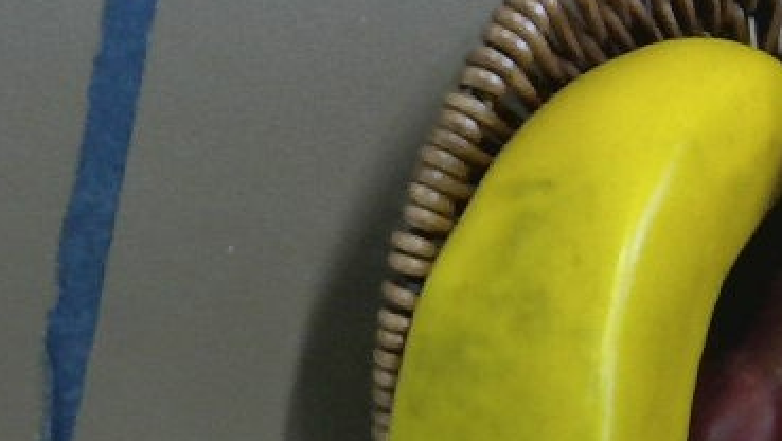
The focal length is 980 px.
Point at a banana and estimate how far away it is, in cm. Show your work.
Location: (554, 348)
Edges: (410, 338), (686, 419)
Span in the image = sqrt((686 - 410)^2 + (419 - 338)^2) = 288 px
Real span: about 4.2 cm
Distance from the camera = focal length * real span / span in the image = 980 * 4.2 / 288 = 14.3 cm
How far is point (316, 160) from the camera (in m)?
0.202
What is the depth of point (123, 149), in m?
0.196
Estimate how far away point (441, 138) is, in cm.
16.1
